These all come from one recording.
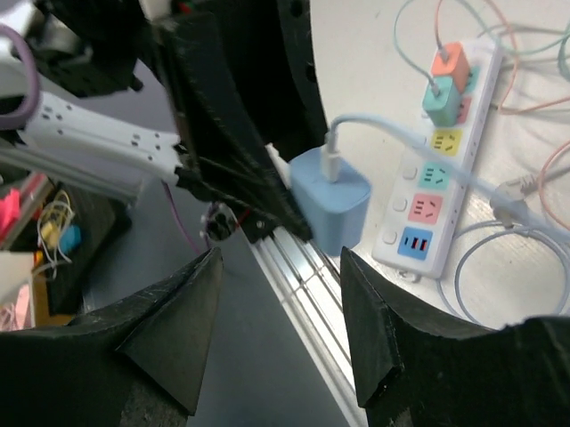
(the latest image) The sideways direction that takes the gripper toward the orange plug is right.
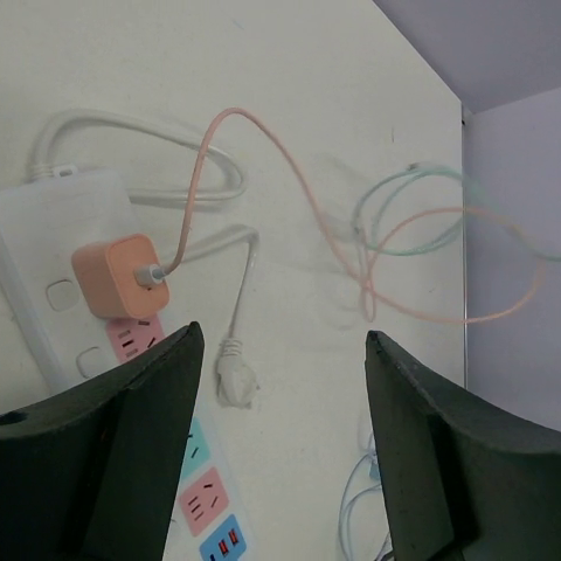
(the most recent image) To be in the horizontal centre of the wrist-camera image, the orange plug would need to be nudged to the right.
